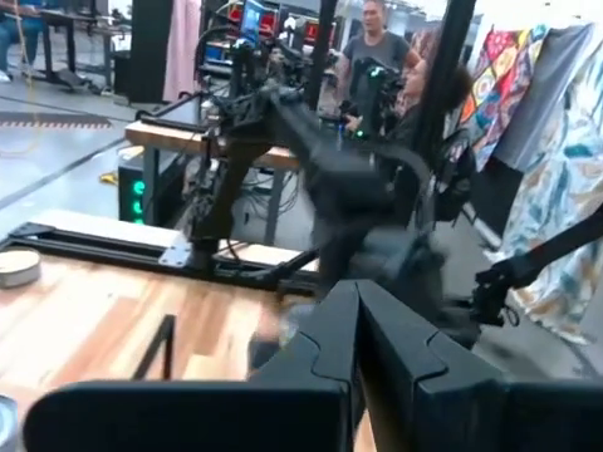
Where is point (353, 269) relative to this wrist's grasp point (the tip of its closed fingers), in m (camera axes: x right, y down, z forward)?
(0.029, 0.017, 0.239)

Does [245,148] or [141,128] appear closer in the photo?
[245,148]

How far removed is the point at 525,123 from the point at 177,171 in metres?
2.63

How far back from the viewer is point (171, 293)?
0.77 m

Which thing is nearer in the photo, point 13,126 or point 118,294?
point 118,294

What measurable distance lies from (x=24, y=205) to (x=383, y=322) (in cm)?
323.1

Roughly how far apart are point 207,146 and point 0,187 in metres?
2.89

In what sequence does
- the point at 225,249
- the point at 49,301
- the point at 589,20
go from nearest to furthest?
1. the point at 49,301
2. the point at 225,249
3. the point at 589,20

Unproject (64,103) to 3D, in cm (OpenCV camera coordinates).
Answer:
(-279.0, -144.6, 492.0)

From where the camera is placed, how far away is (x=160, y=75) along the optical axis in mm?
4966

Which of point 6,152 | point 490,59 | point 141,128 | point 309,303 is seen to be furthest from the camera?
point 490,59

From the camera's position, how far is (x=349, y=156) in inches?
15.50

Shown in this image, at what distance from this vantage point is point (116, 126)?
4.58 meters

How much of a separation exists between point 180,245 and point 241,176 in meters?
0.30

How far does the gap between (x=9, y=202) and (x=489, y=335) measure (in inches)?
121.05

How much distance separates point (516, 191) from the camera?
10.023ft

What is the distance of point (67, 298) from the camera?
0.71 metres

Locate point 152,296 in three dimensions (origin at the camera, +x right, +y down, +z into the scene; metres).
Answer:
(-0.270, 0.129, 0.752)

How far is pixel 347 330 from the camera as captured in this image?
74mm

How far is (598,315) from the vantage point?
2.48m

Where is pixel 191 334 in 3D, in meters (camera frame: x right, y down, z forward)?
(-0.181, 0.180, 0.679)

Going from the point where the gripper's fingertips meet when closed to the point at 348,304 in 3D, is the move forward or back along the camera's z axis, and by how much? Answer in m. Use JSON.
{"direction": "back", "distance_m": 0.022}

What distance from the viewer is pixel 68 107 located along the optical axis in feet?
15.78

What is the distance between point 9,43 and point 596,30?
5.70m

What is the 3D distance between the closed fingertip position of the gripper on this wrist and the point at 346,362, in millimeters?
47

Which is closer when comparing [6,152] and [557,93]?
[557,93]

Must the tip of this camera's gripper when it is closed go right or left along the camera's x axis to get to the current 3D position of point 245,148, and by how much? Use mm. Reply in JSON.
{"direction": "left", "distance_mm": 99}
